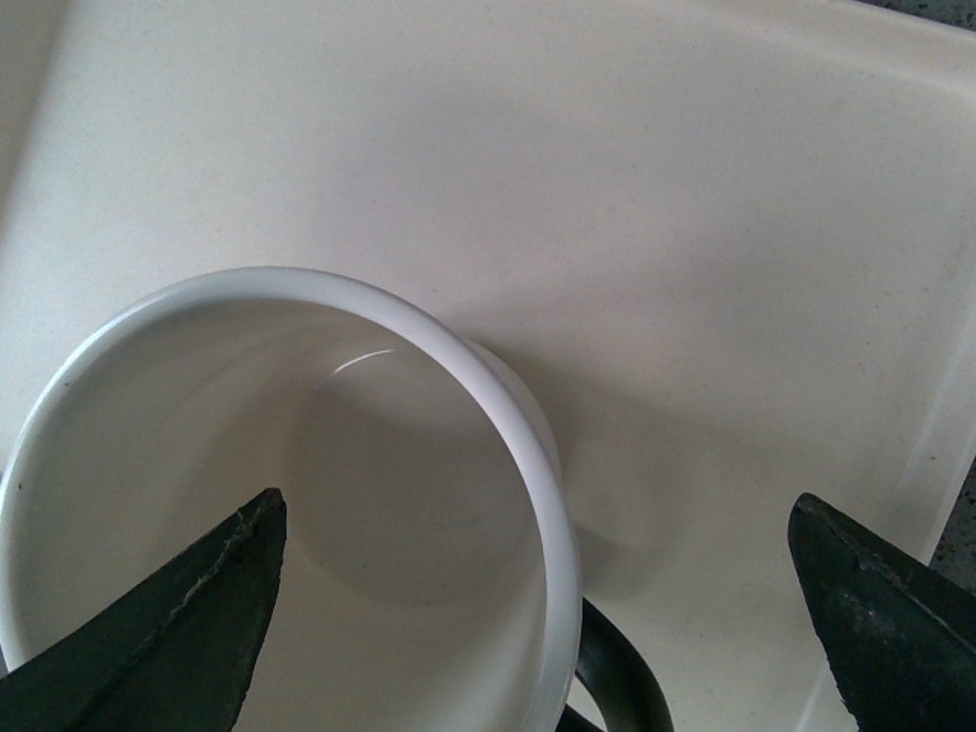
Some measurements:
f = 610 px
measured fingertip distance to the mug	0.086m.
